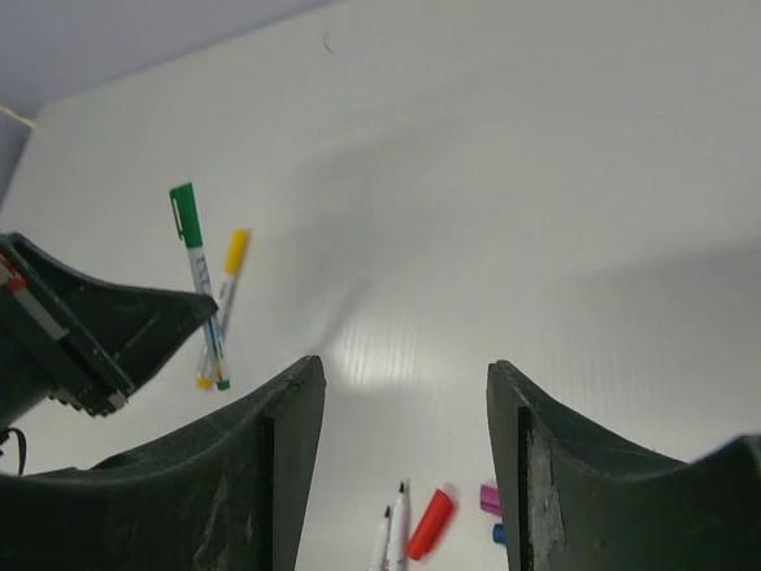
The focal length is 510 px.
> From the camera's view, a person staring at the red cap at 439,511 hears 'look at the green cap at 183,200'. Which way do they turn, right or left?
left
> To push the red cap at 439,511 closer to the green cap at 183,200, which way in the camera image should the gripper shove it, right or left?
left
